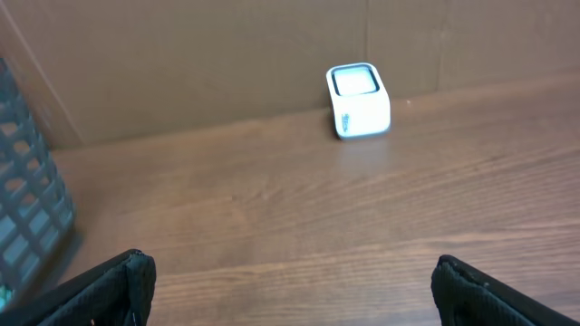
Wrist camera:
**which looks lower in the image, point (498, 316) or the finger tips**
point (498, 316)

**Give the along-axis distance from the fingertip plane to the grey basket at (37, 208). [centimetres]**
17.2cm

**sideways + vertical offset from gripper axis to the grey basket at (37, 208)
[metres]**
left 0.255m; down 0.097m

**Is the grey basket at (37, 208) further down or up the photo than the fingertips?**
up

